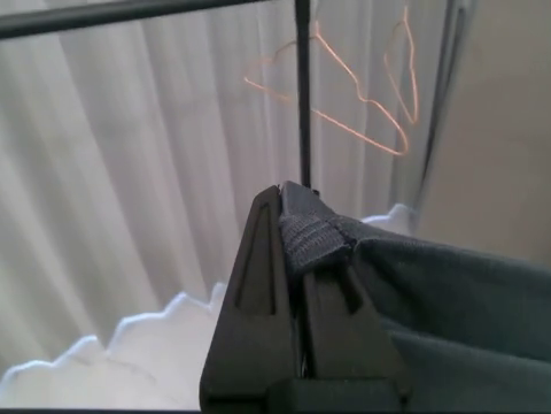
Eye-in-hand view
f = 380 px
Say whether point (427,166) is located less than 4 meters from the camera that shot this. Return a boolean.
True
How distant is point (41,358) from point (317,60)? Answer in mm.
1460 millimeters.
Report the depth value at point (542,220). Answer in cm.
132.7 centimeters.
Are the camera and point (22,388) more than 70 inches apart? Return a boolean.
False
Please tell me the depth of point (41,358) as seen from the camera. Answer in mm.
1277 millimeters.
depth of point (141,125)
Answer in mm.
1118 millimeters.
